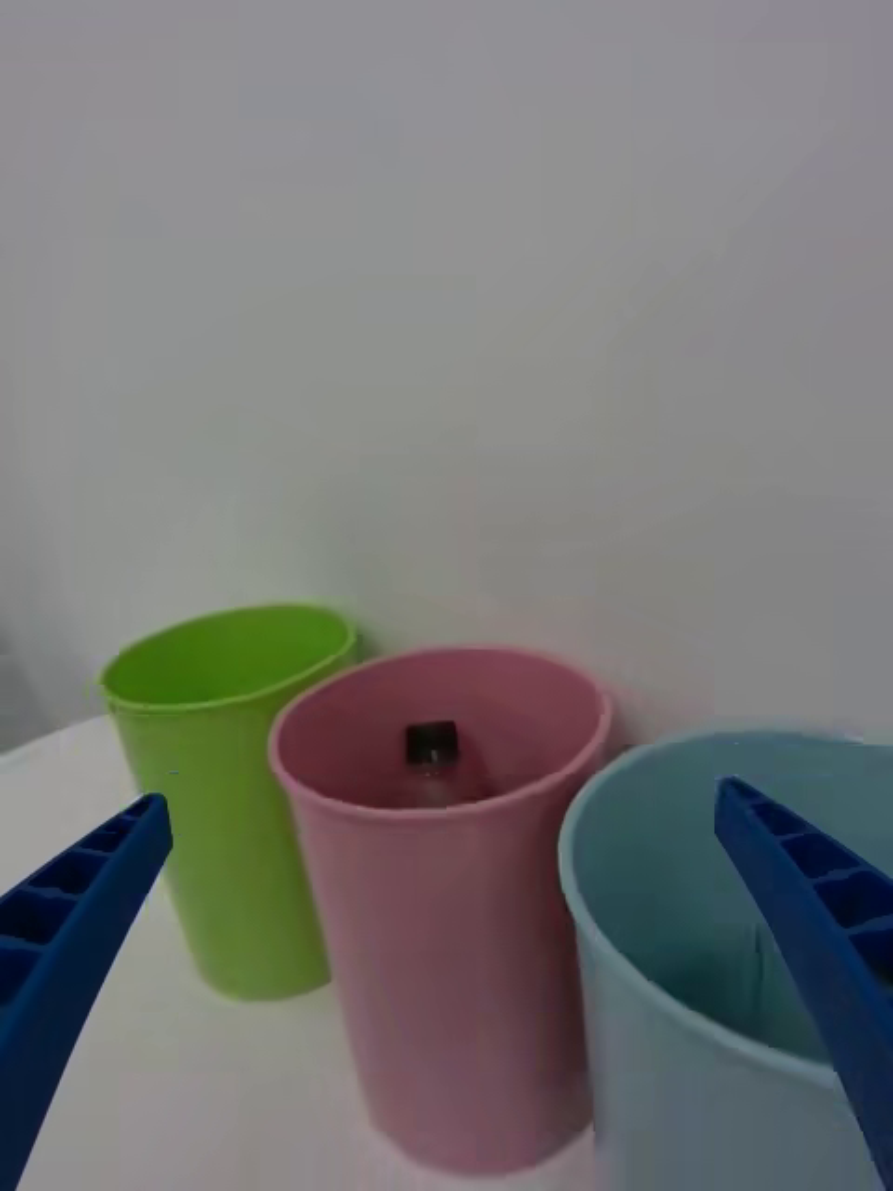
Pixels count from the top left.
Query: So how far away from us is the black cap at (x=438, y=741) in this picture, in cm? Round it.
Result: Its depth is about 43 cm.
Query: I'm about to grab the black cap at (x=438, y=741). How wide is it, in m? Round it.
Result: Somewhere near 0.03 m.
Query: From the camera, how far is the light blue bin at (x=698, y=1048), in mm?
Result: Around 191 mm.
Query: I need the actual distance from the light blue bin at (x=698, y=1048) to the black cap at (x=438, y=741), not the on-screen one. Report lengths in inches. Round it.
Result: approx 10 in
